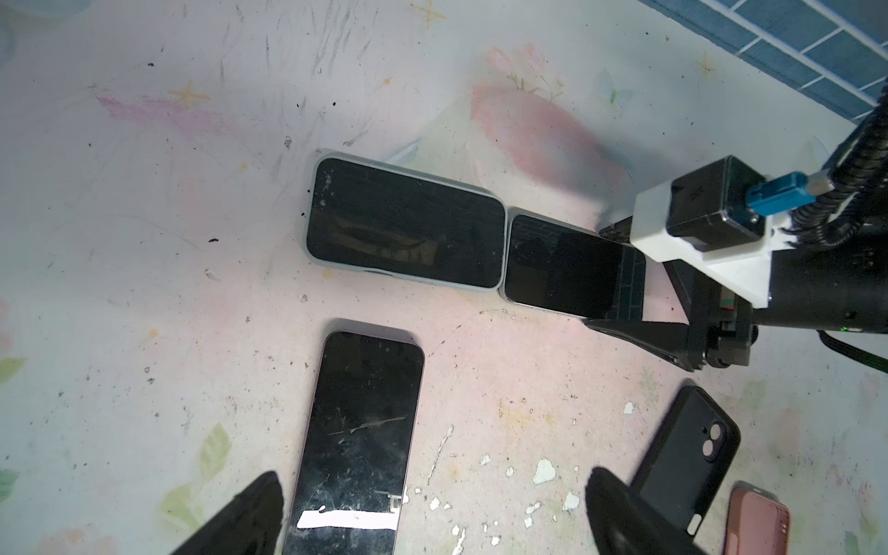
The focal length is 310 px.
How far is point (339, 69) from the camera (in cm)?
23.9
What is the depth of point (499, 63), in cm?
28.0
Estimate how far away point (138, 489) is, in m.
0.184
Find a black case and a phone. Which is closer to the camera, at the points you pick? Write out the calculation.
Black case: pixel (676, 480), depth ~ 28.7 cm
Phone: pixel (399, 222), depth ~ 23.1 cm
Comparison: 23.1 < 28.7
Answer: phone
